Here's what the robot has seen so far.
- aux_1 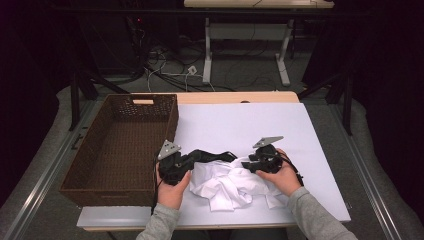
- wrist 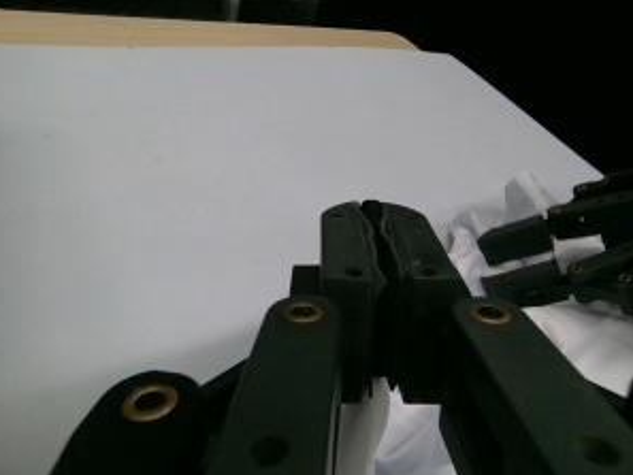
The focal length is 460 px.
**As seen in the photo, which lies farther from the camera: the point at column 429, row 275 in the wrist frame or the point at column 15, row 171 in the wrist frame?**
I'd go with the point at column 15, row 171 in the wrist frame.

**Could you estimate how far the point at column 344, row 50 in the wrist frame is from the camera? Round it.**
Approximately 49 centimeters.

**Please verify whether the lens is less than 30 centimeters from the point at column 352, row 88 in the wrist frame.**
No

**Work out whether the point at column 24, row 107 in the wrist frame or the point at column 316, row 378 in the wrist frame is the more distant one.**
The point at column 24, row 107 in the wrist frame is the farther one.

